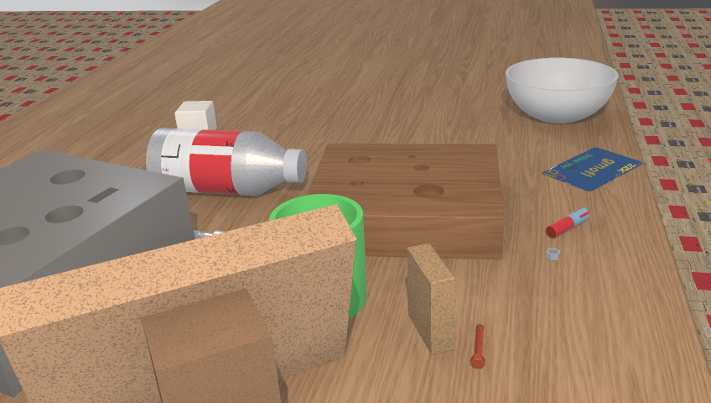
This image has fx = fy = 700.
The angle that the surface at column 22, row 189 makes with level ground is 0 degrees.
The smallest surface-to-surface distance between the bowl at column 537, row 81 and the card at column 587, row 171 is 5 cm.
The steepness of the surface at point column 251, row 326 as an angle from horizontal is 0 degrees.
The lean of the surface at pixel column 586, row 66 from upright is 8 degrees.
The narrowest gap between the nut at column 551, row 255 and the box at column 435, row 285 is 11 cm.
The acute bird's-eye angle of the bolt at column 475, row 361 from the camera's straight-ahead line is 13 degrees.
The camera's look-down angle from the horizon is 28 degrees.
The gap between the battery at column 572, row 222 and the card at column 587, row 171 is 5 cm.
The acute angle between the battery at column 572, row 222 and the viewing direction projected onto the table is 53 degrees.
